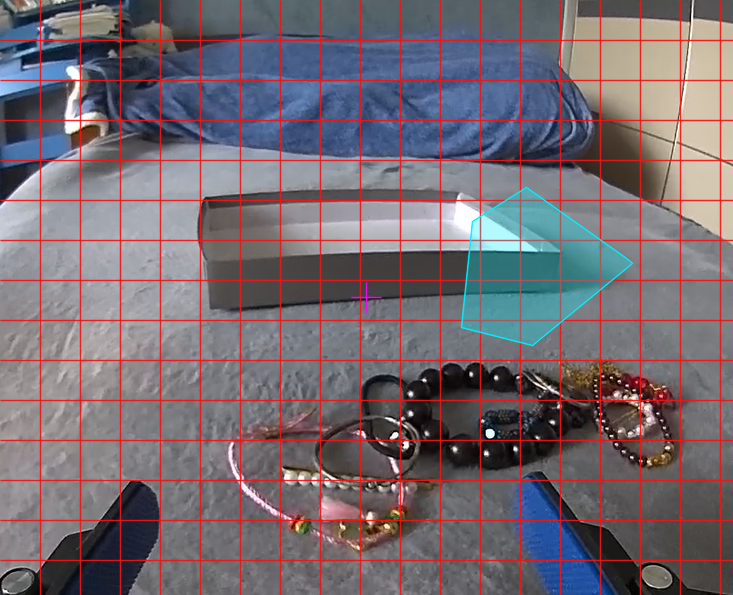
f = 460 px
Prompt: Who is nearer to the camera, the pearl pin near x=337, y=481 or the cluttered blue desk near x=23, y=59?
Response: the pearl pin

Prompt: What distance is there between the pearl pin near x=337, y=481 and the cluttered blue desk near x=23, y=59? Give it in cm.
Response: 167.2 cm

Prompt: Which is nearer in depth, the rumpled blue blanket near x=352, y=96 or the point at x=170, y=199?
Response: the point at x=170, y=199

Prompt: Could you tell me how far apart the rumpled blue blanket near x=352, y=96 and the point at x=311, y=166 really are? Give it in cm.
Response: 41.4 cm

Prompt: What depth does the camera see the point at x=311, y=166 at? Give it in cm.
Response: 78.2 cm

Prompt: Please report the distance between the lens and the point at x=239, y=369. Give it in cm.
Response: 24.6 cm

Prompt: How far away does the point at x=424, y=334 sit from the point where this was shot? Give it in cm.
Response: 29.9 cm

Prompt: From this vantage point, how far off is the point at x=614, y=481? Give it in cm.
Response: 18.5 cm

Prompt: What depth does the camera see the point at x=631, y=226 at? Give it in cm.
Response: 69.7 cm

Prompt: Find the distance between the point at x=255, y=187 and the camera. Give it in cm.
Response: 63.6 cm

